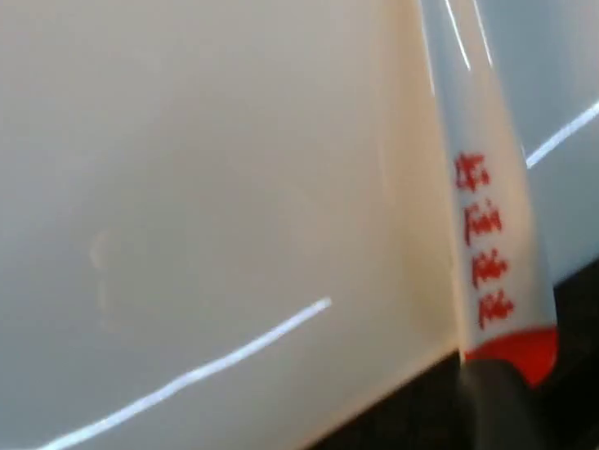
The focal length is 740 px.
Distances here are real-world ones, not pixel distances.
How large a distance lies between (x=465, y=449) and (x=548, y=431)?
0.017 meters

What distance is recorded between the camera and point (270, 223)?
14.3cm

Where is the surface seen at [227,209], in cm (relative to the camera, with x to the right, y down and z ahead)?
(-1.4, -0.3, 14.0)

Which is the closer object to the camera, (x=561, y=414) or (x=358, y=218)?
(x=358, y=218)

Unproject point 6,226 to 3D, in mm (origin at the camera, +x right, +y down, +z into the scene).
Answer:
(-52, 0, 132)

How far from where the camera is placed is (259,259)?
0.473 feet

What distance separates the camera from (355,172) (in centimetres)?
13.7

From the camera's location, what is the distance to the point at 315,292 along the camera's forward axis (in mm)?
148

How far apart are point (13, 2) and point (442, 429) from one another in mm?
122

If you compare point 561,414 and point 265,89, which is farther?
point 561,414

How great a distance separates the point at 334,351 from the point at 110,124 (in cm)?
6.4

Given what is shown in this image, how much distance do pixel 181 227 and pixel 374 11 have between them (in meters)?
0.053

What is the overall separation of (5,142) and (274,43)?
0.050 meters

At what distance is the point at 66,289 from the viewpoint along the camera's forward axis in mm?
137

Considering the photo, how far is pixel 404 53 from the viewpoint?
129mm

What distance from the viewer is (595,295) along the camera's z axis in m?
0.168

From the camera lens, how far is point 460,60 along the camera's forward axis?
0.127m

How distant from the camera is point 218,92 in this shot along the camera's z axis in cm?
13.4

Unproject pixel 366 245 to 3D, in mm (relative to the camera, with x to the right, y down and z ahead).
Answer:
(13, 4, 140)

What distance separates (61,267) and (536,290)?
85 millimetres

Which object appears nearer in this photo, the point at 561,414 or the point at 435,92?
the point at 435,92
